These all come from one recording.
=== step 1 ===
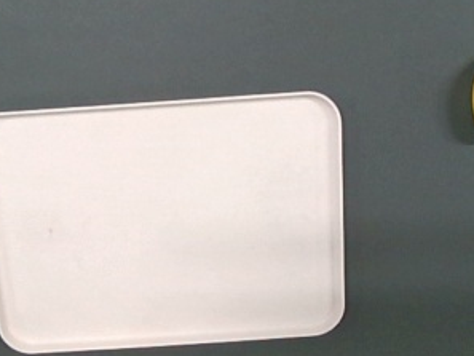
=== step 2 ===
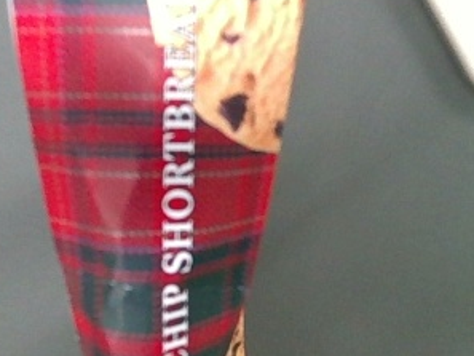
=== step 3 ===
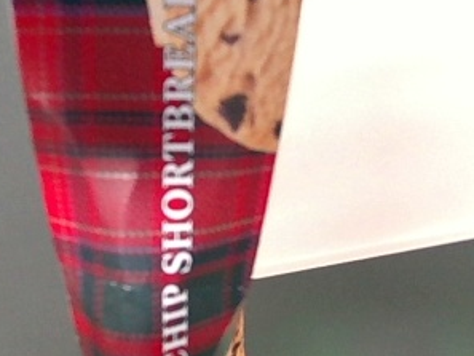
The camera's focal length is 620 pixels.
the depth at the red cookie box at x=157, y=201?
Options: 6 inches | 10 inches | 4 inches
4 inches
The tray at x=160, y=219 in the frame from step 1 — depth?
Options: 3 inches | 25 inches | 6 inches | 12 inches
25 inches
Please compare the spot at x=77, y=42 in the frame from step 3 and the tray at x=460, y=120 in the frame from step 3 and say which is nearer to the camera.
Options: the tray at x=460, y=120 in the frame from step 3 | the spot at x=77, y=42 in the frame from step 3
the spot at x=77, y=42 in the frame from step 3
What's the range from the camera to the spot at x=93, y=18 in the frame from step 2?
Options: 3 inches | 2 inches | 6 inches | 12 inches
3 inches
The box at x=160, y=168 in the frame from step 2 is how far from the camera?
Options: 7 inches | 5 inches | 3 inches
3 inches
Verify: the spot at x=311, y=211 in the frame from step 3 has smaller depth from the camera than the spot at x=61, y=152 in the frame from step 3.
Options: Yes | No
No
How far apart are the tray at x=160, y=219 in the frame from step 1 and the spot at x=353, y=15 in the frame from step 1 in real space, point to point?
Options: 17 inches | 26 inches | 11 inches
11 inches
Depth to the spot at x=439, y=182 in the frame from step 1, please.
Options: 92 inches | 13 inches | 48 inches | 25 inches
25 inches
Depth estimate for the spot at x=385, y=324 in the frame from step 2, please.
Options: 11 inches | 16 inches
11 inches
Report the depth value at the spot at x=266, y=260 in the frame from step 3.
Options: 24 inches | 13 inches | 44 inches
24 inches
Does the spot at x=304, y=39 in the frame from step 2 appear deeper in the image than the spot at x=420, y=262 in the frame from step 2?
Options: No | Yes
No
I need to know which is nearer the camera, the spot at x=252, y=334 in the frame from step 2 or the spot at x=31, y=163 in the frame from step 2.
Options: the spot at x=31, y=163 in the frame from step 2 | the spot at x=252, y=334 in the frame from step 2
the spot at x=31, y=163 in the frame from step 2
